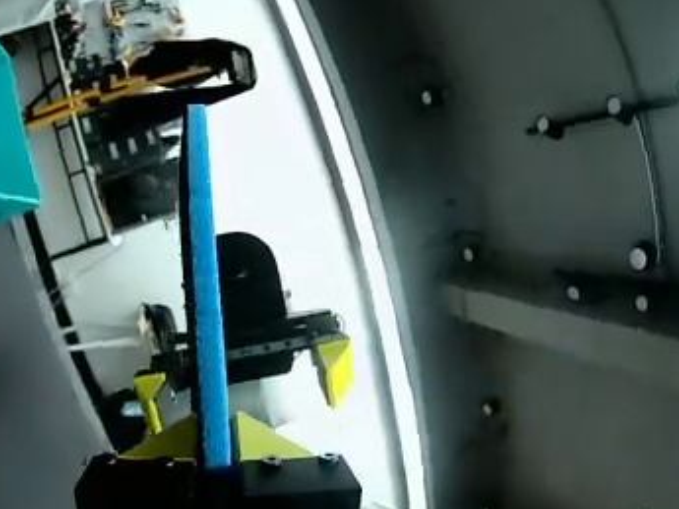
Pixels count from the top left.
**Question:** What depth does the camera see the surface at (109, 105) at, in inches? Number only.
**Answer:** 81.1

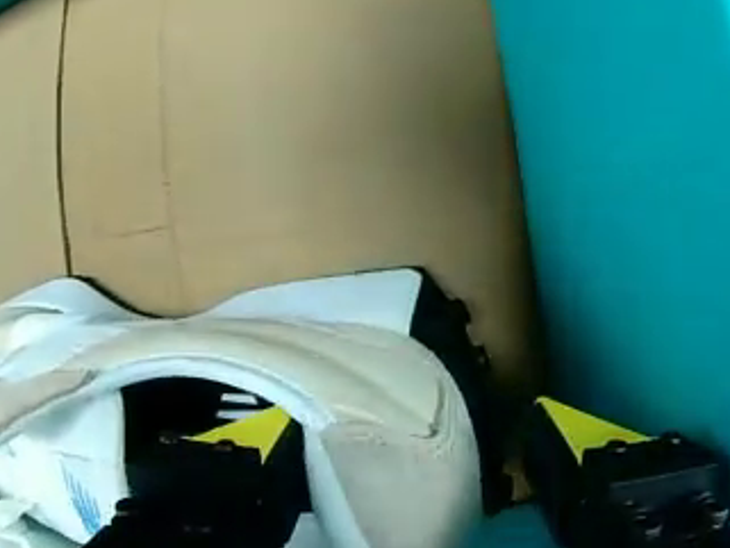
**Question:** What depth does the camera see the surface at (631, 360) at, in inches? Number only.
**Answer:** 4.1

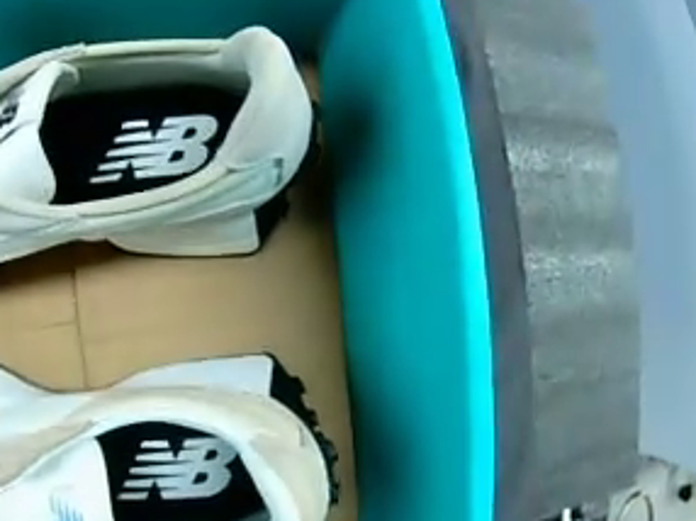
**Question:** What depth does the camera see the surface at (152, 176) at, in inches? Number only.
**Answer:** 8.7

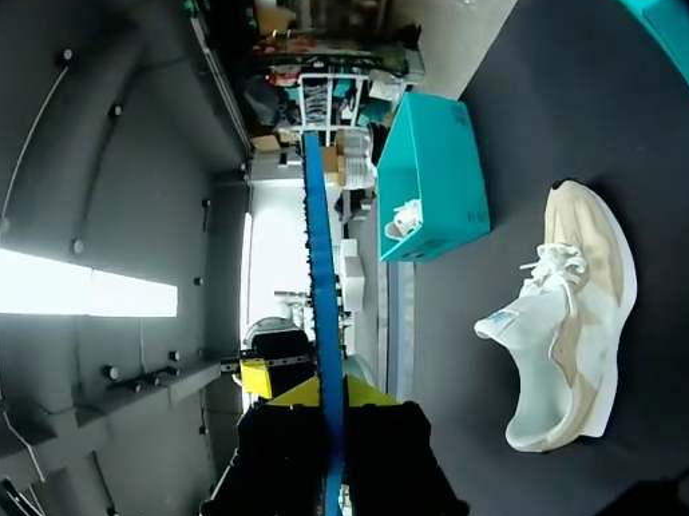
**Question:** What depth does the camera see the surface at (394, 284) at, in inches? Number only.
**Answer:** 50.0

